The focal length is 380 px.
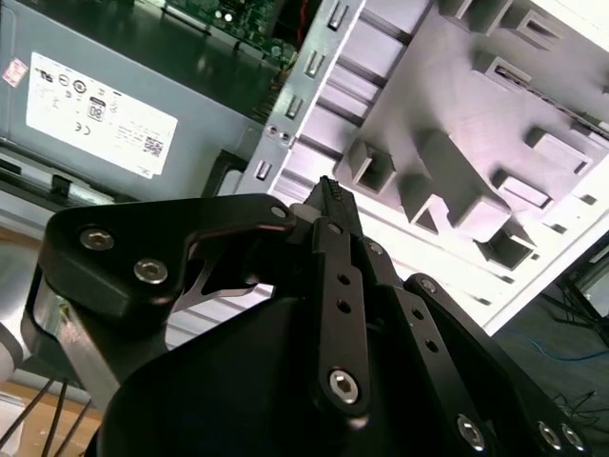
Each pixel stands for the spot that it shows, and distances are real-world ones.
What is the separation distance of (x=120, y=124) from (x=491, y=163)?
1.045 feet

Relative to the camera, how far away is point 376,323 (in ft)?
0.332

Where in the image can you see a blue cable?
(571,360)

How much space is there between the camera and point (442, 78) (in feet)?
1.061

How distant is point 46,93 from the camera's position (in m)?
0.200

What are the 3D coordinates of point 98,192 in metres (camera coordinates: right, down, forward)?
(-0.120, -0.019, 0.220)

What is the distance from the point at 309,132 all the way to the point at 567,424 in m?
0.312

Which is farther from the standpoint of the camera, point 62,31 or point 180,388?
point 62,31

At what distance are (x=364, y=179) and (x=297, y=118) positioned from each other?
174mm

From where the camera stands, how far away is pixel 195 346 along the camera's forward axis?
2.75 inches

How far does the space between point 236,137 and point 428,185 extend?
212 mm

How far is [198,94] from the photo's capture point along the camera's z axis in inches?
7.68

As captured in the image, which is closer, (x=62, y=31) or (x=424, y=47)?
(x=62, y=31)

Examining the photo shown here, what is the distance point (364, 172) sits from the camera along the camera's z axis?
0.354 m

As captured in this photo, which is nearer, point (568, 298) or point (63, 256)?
point (63, 256)

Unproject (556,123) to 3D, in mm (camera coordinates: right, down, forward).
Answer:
(227, -92, 335)

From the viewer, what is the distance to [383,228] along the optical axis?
1.351 ft

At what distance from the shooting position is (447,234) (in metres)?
0.400
